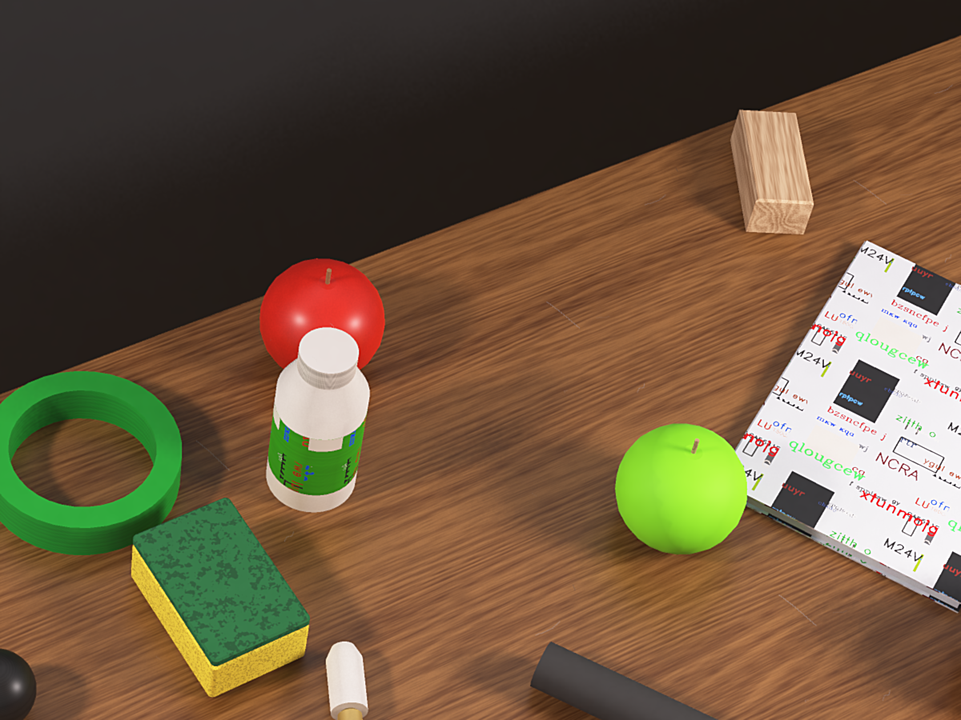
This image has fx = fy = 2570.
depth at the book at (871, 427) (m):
1.43
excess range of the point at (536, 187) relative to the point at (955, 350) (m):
0.57
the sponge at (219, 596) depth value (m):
1.27
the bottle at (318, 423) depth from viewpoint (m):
1.30
